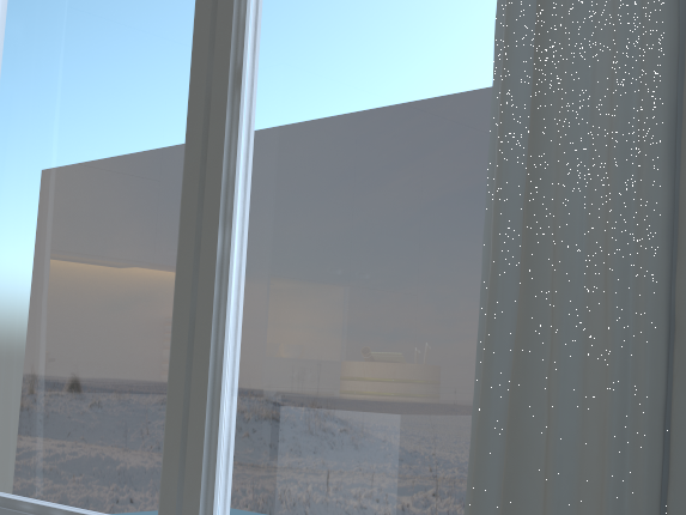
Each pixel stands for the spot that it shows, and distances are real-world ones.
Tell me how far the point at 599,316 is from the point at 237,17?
139 cm

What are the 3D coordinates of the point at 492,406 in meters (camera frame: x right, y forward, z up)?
(0.25, 1.76, -0.25)

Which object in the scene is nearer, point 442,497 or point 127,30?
point 442,497

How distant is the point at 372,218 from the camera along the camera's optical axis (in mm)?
2254

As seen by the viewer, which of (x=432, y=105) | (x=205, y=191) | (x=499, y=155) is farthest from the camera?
(x=205, y=191)

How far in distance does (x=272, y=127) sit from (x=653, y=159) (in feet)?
3.75

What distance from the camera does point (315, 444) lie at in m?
2.29

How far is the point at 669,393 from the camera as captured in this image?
1.59 metres

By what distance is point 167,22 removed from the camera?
287cm

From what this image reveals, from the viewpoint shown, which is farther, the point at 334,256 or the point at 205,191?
the point at 205,191

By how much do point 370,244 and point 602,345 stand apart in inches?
29.6

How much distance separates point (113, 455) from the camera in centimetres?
280

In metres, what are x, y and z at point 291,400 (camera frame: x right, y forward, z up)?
(-0.11, 2.36, -0.32)

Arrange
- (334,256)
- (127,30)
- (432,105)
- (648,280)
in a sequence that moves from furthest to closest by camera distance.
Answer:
(127,30) → (334,256) → (432,105) → (648,280)

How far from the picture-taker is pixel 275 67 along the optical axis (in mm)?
2535

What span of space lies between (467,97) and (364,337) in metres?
0.54

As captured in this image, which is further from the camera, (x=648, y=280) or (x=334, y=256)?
(x=334, y=256)

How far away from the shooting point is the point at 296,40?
2495mm

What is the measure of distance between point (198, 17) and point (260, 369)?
93cm

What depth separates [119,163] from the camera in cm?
295

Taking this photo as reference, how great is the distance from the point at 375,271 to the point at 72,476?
1203 mm

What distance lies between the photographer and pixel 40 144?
3263mm

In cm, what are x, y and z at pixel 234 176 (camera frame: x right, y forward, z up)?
(-26, 257, 20)
